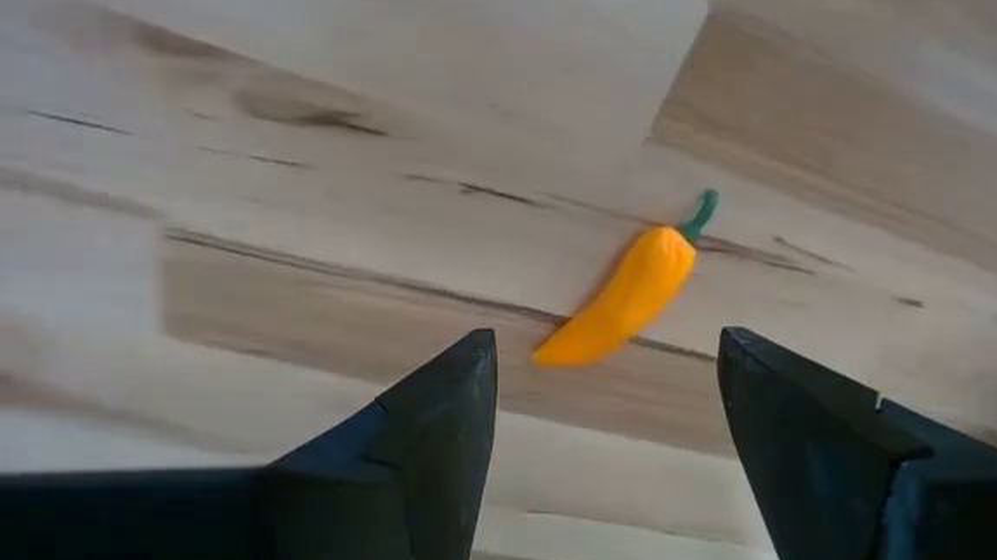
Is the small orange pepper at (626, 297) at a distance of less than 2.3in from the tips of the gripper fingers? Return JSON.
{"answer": true}

